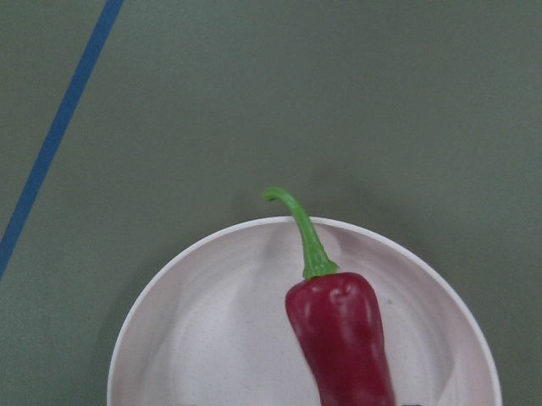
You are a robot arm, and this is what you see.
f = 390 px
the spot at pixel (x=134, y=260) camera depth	23.8 centimeters.
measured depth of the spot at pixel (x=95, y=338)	24.3 centimeters.
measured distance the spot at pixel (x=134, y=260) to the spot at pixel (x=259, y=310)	8.2 centimeters.
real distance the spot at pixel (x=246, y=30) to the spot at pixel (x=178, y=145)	7.7 centimeters.
